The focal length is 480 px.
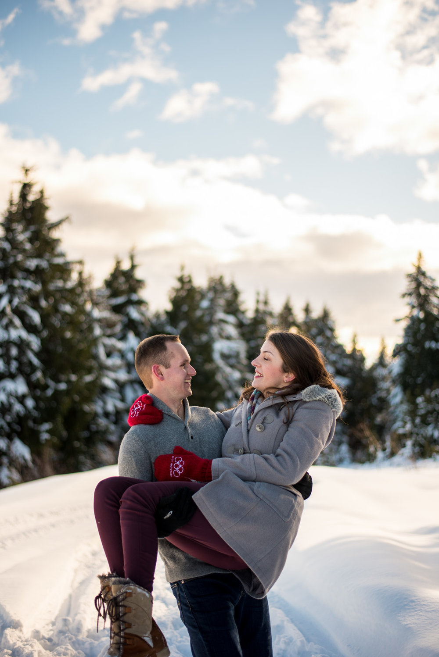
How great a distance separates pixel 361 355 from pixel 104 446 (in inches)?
941

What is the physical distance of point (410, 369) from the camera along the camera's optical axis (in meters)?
25.7

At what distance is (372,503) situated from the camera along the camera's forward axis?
749 cm

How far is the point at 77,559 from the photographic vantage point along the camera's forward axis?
5059 mm

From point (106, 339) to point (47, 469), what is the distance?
9796mm

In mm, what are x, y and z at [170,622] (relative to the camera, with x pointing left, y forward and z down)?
(386, 3738, 2298)

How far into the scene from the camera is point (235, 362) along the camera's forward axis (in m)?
29.5

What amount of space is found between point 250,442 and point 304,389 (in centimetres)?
42

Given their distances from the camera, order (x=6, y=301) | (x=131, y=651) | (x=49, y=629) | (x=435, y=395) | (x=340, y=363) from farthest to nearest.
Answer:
(x=340, y=363)
(x=435, y=395)
(x=6, y=301)
(x=49, y=629)
(x=131, y=651)

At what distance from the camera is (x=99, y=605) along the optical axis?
234 centimetres

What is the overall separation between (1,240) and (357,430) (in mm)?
21486

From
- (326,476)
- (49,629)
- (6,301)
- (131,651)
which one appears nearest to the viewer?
(131,651)

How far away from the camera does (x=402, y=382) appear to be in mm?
25953

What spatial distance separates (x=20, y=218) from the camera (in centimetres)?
1816

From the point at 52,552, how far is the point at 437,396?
19440 mm

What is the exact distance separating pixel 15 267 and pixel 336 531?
599 inches

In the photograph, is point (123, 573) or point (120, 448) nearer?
point (123, 573)

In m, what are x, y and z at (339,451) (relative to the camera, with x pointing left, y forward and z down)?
(-7.83, 31.30, 8.06)

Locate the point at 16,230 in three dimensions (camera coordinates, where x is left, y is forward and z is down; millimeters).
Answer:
(7322, 17203, -3546)

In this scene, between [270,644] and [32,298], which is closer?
[270,644]

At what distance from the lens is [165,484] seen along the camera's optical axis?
2270 millimetres

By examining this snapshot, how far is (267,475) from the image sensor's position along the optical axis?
7.63 ft

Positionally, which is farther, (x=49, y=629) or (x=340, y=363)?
(x=340, y=363)
